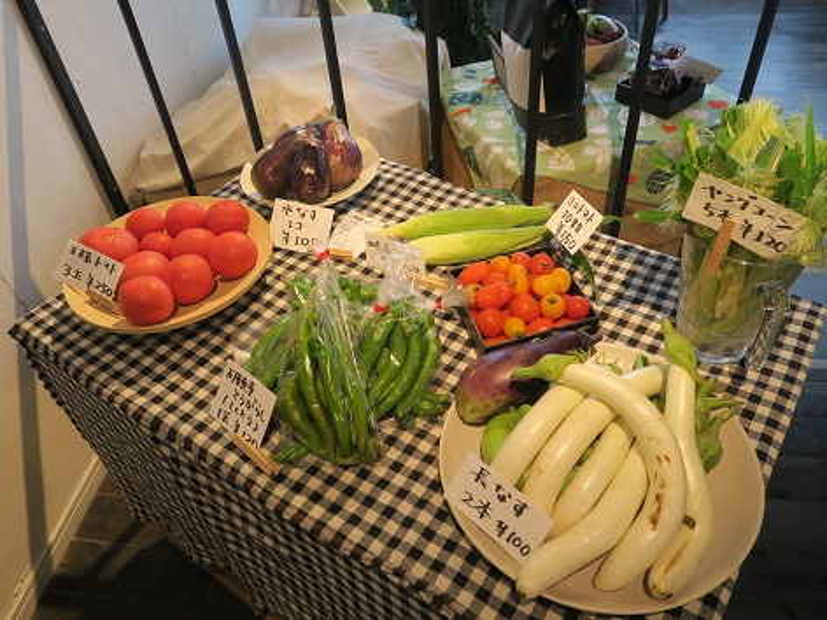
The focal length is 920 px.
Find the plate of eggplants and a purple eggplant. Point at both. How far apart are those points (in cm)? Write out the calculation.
Plate of eggplants: at (311, 165), depth ≈ 128.6 cm
Purple eggplant: at (498, 379), depth ≈ 98.6 cm
Difference across the image ≈ 36.2 cm
Depth difference = 128.6 - 98.6 = 30.0 cm
Straight-line distance = √(difference across the image² + depth difference²) = √(36.2² + 30.0²) = 47.0 cm
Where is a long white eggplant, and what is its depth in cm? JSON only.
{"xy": [696, 494], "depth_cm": 86.6}
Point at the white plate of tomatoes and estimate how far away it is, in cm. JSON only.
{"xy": [183, 258], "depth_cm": 113.1}
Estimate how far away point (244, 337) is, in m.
1.162
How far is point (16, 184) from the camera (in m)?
1.461
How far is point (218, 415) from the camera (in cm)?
105.3
